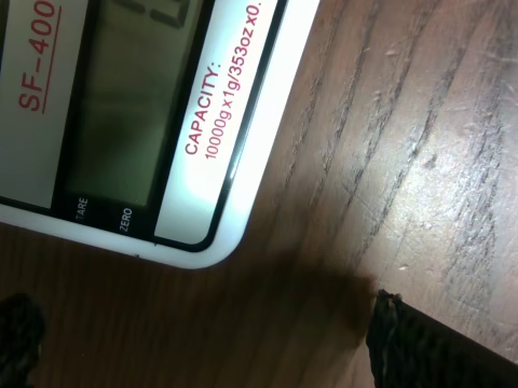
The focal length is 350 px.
Left or right: which way must the jaws travel to line up with the LCD at (133, 81)? Return JSON.
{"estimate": "left"}
left or right of the gripper, the scale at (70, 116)? Return JSON.
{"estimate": "left"}
